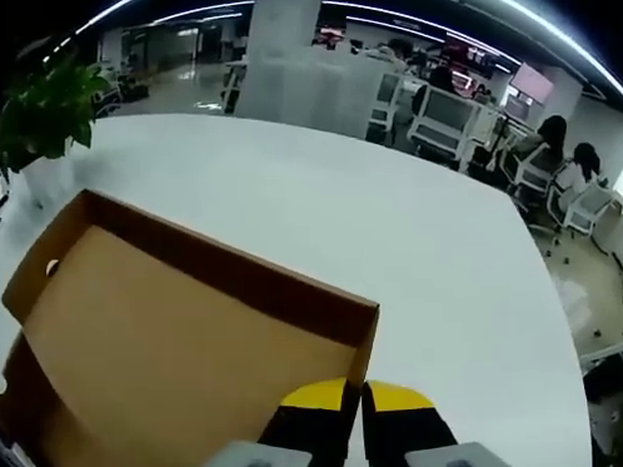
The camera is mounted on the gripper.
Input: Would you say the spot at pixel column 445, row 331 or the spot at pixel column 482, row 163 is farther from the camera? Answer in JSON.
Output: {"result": "spot at pixel column 482, row 163"}
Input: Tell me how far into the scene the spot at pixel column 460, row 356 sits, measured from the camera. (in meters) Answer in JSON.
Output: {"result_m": 0.249}
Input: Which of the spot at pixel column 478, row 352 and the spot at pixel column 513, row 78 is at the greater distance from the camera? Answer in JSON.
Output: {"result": "spot at pixel column 513, row 78"}
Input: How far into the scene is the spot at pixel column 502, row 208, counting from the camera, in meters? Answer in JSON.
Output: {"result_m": 0.555}
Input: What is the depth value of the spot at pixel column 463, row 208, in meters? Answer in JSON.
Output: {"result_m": 0.506}
